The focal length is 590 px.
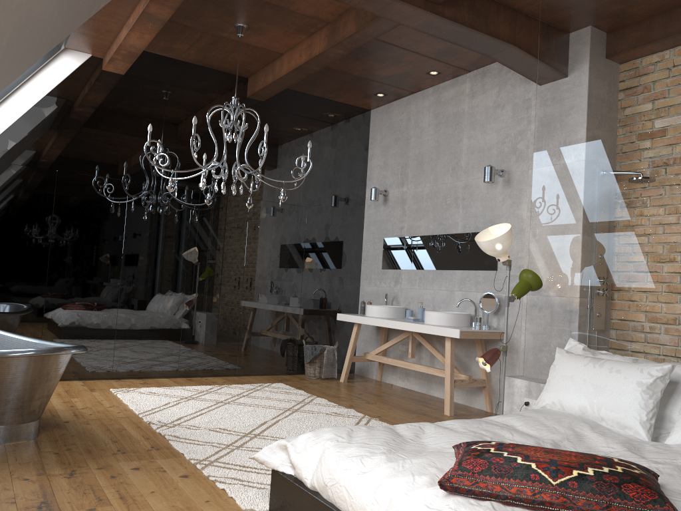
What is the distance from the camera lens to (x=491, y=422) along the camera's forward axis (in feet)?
10.2

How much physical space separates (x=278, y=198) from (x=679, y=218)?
4.35m

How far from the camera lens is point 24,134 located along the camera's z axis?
216 inches

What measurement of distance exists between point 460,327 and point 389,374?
158cm

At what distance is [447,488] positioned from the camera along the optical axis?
1959mm

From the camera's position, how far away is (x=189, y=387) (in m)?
5.69

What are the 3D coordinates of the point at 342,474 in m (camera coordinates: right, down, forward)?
(0.01, 0.87, 2.34)

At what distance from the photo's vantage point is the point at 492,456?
2.02 metres

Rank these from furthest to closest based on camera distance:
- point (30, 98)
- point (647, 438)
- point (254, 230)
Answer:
point (254, 230)
point (30, 98)
point (647, 438)

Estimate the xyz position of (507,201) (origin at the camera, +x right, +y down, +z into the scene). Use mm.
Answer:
(1558, -501, 5516)

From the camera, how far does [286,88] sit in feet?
20.6

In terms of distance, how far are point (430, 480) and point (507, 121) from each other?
426cm

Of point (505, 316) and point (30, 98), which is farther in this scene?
point (30, 98)

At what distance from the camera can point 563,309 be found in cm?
416

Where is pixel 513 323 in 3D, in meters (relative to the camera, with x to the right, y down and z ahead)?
(1.56, 0.61, 5.33)

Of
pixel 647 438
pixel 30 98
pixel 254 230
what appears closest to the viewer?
pixel 647 438

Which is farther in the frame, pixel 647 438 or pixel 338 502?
pixel 647 438

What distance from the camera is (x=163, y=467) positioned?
10.7ft

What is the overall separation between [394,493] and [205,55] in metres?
5.20

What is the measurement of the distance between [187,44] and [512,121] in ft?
10.7

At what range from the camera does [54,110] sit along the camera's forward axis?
5.63 m

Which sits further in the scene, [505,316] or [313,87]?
[313,87]

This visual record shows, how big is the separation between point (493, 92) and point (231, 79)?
9.39 ft
